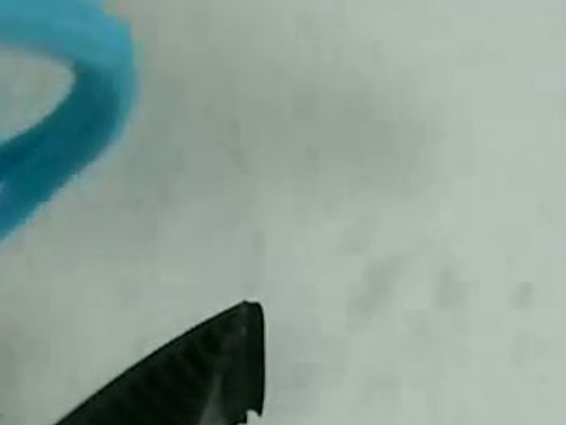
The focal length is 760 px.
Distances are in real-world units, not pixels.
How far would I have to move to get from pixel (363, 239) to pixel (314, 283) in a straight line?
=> Taking depth into account, pixel (363, 239) and pixel (314, 283) are 16 millimeters apart.
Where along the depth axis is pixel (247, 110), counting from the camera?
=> From the lens, pixel (247, 110) is about 179 millimeters away.
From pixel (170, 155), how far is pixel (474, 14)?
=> The direct distance between pixel (170, 155) and pixel (474, 14) works out to 81 millimeters.
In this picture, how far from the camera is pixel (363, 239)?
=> In this image, the depth of pixel (363, 239) is roughly 180 millimeters.
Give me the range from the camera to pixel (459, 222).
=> Pixel (459, 222) lies at roughly 182 millimeters from the camera.
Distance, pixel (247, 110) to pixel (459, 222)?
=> Taking depth into account, pixel (247, 110) and pixel (459, 222) are 58 millimeters apart.
